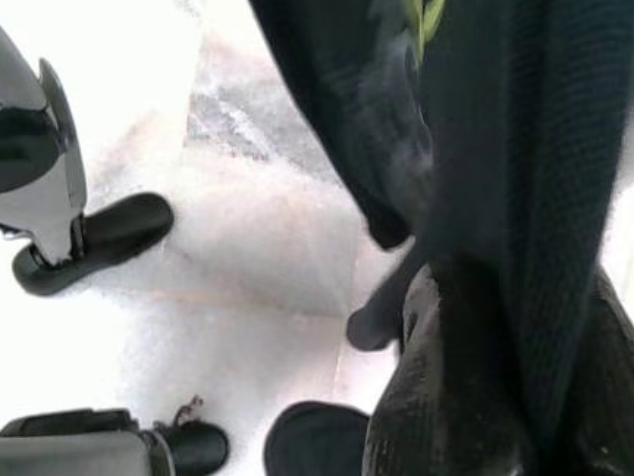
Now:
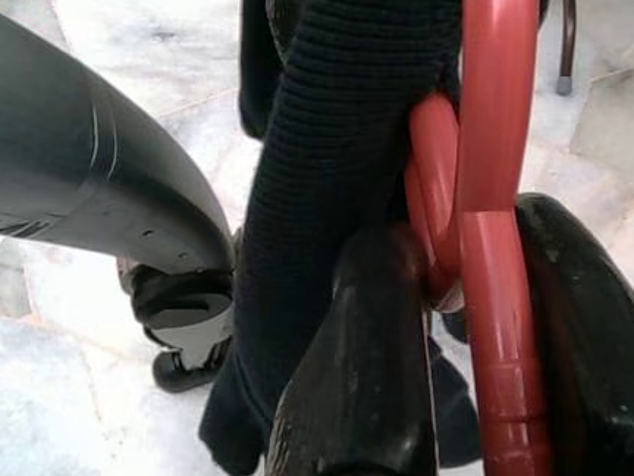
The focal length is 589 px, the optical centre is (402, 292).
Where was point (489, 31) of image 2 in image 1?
moved
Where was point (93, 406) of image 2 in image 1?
out of view
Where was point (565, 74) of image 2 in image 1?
out of view
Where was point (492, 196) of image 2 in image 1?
moved
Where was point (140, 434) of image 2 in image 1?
[23, 345]
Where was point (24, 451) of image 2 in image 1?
out of view
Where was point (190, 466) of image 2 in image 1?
[91, 363]
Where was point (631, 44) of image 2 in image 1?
out of view
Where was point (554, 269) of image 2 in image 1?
on the gripper
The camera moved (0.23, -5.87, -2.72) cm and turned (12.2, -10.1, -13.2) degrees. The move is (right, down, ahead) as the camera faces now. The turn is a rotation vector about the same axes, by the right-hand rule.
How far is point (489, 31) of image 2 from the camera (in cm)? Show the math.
Same point in image 1: it moved, so can't triangulate
Estimated depth ~ 6.0 cm
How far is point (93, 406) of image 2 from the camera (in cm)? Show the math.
Same point in image 1: out of view, so can't triangulate
Estimated depth ~ 76.5 cm
